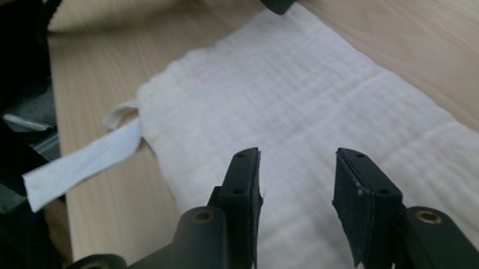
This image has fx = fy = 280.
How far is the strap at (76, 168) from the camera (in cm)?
20.3
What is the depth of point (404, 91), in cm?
16.7
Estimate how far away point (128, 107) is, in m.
0.219
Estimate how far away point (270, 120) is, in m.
0.178
